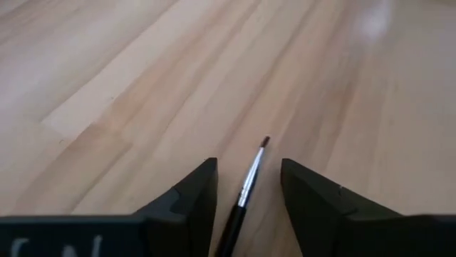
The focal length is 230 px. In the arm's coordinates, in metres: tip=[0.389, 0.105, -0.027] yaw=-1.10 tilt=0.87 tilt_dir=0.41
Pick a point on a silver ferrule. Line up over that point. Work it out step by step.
Silver ferrule: at (251, 178)
Spot straight below the gripper: (251, 170)
Offset right in the picture: about 0.000 m
Offset up in the picture: about -0.005 m
Picture right, in the arm's axes = (cos(yaw), sin(yaw)) = (cos(-1.10), sin(-1.10)) = (0.454, -0.891)
Picture up, in the arm's axes = (-sin(yaw), cos(yaw)) = (0.891, 0.454)
Move = offset right * picture right + offset up * picture up = 0.000 * (0.454, -0.891) + (-0.005) * (0.891, 0.454) = (-0.004, -0.002) m
New position = tip + move = (0.389, 0.105) + (-0.004, -0.002) = (0.385, 0.103) m
Length of the move = sqrt((-0.004)^2 + (-0.002)^2) = 0.004 m
Lined up already (within 0.02 m)? 0.004 < 0.02, so yes
